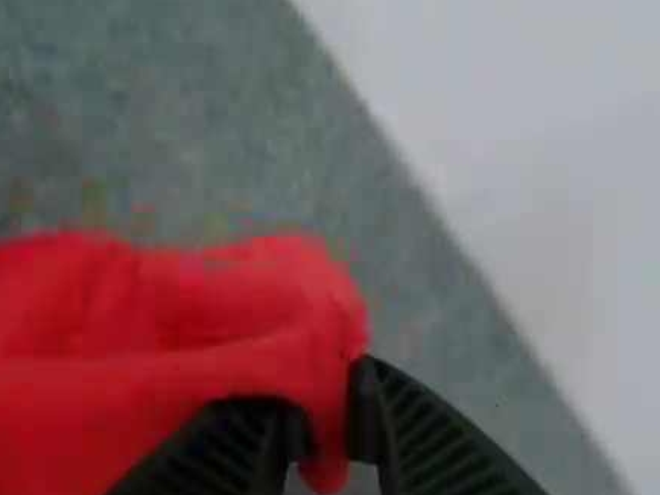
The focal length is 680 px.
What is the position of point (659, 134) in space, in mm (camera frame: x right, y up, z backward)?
(203, 70, -411)

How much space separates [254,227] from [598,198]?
0.764 ft

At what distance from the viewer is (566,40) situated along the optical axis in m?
0.418

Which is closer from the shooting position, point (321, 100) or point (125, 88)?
point (125, 88)

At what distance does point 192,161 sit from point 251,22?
0.125m

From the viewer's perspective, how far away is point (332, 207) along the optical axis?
476 mm

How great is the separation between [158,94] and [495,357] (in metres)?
0.309

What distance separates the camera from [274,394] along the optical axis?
0.124m

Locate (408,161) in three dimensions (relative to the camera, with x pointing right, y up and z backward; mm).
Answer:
(62, 68, -536)

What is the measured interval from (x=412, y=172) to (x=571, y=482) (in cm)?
27.8

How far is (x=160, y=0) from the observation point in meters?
0.450

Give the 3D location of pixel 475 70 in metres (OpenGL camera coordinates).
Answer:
(0.100, 0.122, -0.467)

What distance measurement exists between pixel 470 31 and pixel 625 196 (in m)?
0.152

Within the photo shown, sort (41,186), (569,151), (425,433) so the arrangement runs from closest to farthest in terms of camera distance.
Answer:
(425,433) < (41,186) < (569,151)

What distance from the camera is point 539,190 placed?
1.585ft

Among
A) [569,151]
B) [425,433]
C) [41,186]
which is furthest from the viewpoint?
[569,151]

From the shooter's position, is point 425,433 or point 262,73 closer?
point 425,433

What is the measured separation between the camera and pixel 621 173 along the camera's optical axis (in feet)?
1.440

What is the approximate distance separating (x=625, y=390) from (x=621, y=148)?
0.681ft

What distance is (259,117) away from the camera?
46.4 cm

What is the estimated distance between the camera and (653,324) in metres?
0.481

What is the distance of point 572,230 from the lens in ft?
1.582

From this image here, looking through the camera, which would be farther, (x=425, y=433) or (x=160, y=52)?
(x=160, y=52)
